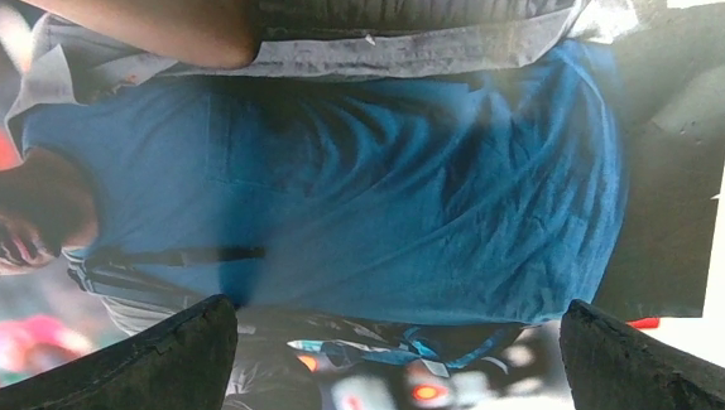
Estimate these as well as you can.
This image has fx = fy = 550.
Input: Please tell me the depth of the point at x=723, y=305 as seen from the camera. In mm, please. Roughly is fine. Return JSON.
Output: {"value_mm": 146}
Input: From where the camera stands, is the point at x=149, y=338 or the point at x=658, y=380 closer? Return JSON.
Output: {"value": "point at x=658, y=380"}
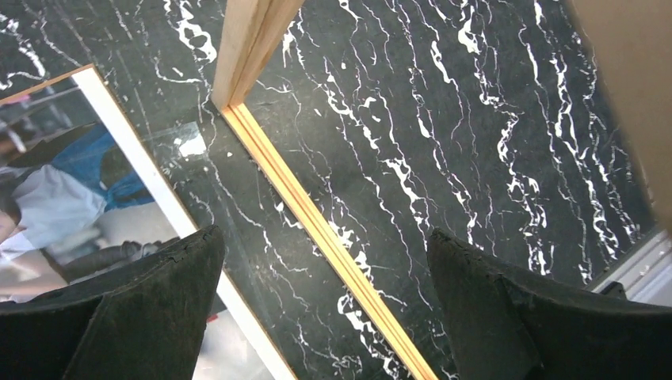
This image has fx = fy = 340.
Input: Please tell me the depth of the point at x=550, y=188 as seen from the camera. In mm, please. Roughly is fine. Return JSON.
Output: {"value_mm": 487}
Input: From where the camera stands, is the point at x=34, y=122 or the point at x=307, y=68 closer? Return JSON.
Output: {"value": "point at x=34, y=122"}
